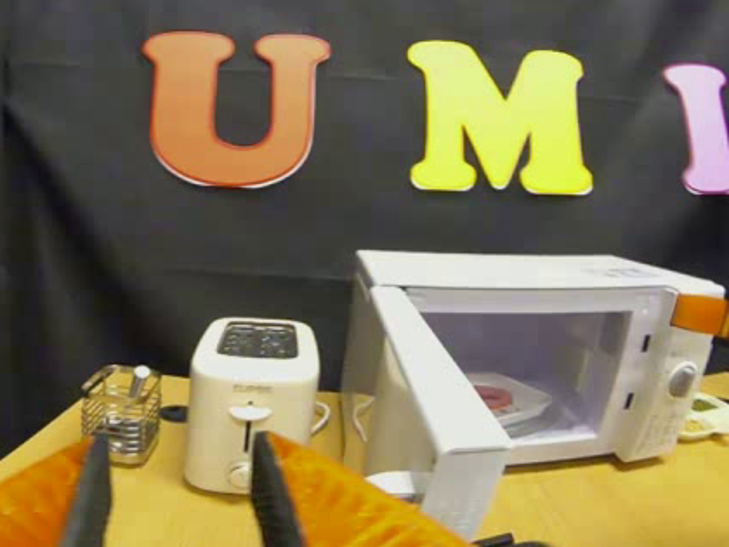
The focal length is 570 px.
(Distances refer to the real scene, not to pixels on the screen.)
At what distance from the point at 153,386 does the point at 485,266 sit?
1.299 ft

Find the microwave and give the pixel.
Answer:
(535,349)

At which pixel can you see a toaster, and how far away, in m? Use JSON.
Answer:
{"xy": [252, 402], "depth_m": 0.462}

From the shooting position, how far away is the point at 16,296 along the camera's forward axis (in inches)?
30.92

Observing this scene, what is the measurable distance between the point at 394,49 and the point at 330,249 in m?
0.39

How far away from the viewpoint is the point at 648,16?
89.0 cm

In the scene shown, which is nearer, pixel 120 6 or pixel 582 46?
pixel 120 6

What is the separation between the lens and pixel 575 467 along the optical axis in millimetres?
584

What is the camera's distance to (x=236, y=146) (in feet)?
2.70

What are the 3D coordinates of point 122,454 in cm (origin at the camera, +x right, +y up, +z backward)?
(-22.5, -21.3, -49.1)

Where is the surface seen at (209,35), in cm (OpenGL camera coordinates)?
(-23.5, 43.6, -79.3)

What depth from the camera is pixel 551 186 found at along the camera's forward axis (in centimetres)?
91.2

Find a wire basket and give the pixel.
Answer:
(124, 410)

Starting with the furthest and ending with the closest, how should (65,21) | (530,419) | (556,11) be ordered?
(556,11) → (65,21) → (530,419)

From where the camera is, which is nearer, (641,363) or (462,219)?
(641,363)

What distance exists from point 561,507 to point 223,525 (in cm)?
33.0

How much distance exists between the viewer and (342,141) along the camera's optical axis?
2.814 feet

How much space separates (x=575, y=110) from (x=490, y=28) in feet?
0.71

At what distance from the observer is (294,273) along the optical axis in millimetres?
864

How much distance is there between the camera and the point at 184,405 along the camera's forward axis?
65.5cm
